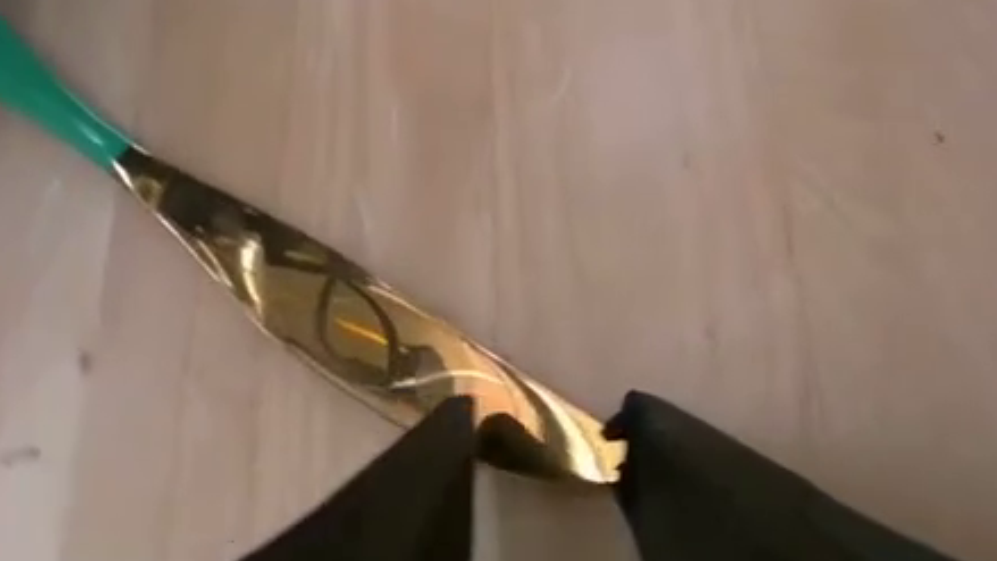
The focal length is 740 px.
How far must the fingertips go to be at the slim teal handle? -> ~13.7 centimetres.
